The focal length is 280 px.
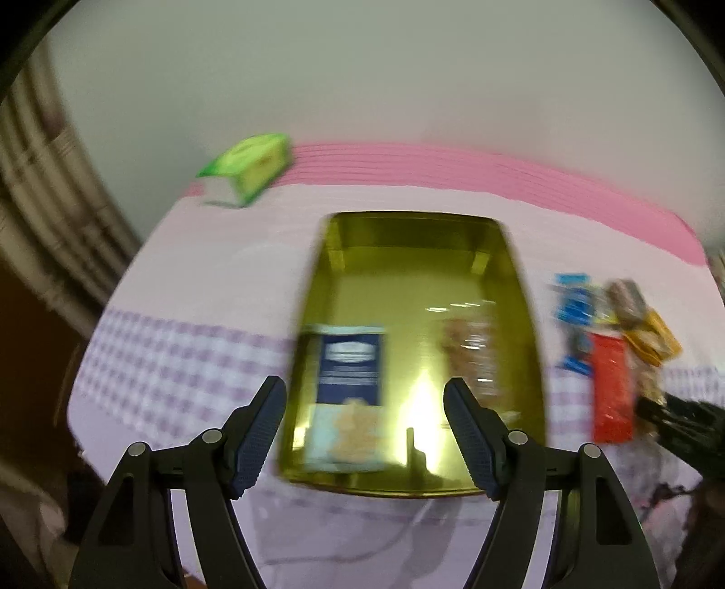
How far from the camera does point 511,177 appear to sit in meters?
0.359

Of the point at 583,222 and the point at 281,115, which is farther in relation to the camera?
the point at 281,115

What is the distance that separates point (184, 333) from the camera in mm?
252

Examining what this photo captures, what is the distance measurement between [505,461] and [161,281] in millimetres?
396

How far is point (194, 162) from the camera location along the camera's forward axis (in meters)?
0.504

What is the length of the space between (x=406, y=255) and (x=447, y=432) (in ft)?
0.579

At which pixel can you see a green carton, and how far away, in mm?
(247, 167), 334 mm

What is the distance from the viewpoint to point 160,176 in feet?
1.763

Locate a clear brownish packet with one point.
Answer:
[471, 349]

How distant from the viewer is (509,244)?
0.219m

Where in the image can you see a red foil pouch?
(611, 389)

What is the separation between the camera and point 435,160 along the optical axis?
1.280 ft

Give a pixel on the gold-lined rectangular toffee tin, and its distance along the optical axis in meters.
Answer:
[520,317], 0.196 meters

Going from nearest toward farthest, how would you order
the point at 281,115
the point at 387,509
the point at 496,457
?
1. the point at 496,457
2. the point at 387,509
3. the point at 281,115

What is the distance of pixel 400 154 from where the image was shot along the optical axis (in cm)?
40.3

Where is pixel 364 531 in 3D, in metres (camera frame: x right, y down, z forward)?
(0.001, 0.161, 0.151)

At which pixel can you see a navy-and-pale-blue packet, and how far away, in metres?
(346, 385), 0.198 metres

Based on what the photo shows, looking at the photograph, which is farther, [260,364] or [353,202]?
[353,202]

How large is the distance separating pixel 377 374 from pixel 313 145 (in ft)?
1.440

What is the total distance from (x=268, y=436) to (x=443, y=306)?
20.0cm

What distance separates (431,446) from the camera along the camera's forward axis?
0.605 feet

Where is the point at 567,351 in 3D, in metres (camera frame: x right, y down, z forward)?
(0.195, 0.043, 0.211)
